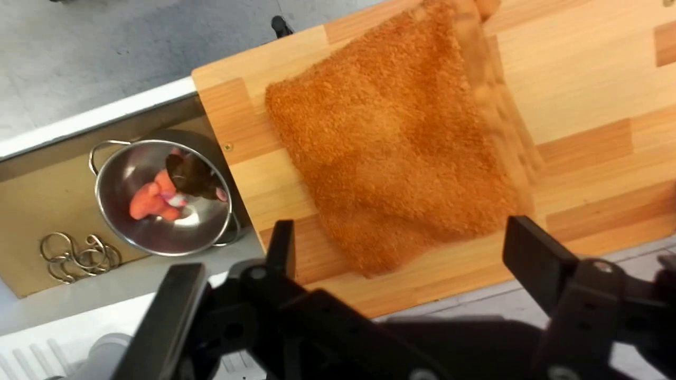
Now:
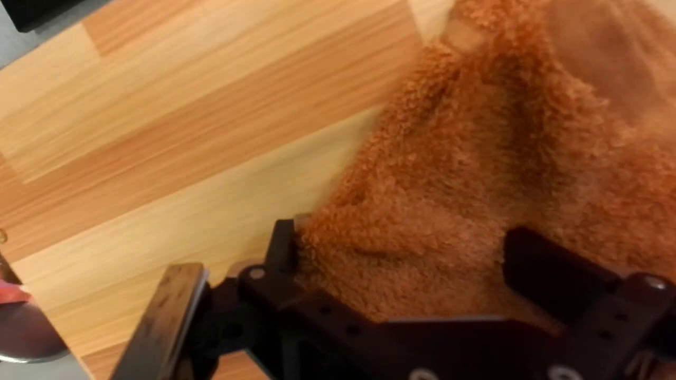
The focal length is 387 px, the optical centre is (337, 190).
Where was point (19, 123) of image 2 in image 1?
[263, 80]
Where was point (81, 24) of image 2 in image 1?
[319, 29]
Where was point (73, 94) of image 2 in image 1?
[304, 67]
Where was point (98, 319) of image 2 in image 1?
[282, 207]
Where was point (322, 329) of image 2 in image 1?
on the gripper
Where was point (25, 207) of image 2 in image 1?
[252, 132]
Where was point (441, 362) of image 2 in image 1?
on the gripper
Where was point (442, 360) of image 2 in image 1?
on the gripper
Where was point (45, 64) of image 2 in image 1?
[290, 48]
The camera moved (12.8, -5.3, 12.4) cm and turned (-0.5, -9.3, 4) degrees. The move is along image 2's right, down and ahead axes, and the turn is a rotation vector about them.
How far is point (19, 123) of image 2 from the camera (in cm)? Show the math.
Same point in image 1: (263, 80)
Lens distortion: small
With the camera's turn undone = (263, 80) rotated by (0.5, 9.3, -4) degrees = (319, 82)
Parallax in x = 319 − 19 = 300 px
Pixels from centre = 319 − 337 = -18 px
Depth = (focal length × move right − pixels from centre × move ahead) ÷ parallax = (387 × 12.8 − (-18) × 12.4) ÷ 300 = (4953.6 − (-223.2)) ÷ 300 = 5176.8 ÷ 300 = 17.3 cm
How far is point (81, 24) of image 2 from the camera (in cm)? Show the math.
Same point in image 1: (319, 29)
Lens distortion: small
With the camera's turn undone = (319, 29) rotated by (0.5, 9.3, -4) degrees = (371, 24)
Parallax in x = 371 − 81 = 290 px
Pixels from centre = 371 − 337 = 34 px
Depth = (focal length × move right − pixels from centre × move ahead) ÷ parallax = (387 × 12.8 − 34 × 12.4) ÷ 290 = (4953.6 − 421.6) ÷ 290 = 4532 ÷ 290 = 15.6 cm
